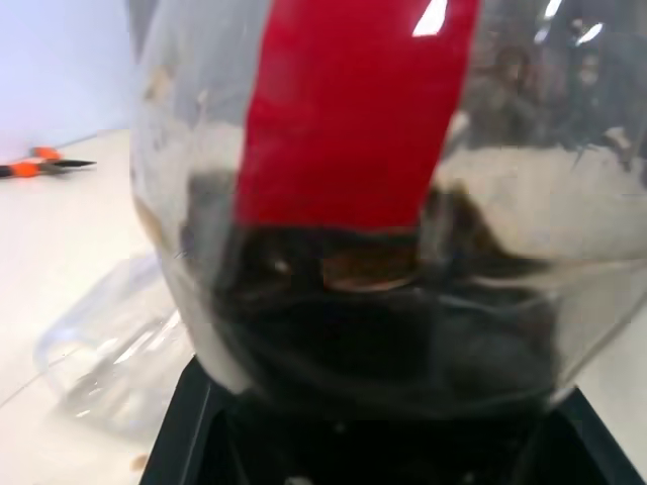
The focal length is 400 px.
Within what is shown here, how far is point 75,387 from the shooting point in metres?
0.211

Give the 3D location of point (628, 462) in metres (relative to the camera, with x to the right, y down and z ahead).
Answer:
(0.049, 0.035, 0.064)

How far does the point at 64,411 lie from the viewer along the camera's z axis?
19.9cm

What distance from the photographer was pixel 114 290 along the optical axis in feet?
0.904

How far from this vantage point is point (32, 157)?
56.6 cm

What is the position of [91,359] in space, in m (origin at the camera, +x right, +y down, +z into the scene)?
(-0.135, 0.067, 0.227)

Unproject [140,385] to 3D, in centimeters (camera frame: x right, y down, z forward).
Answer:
(-10.0, 7.7, 21.3)

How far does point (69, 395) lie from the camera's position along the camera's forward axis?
0.678 feet

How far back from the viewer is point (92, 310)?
0.260 meters

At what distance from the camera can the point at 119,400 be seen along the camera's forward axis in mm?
204

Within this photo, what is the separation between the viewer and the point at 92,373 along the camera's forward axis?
0.719ft

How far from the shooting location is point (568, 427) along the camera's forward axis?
0.211ft
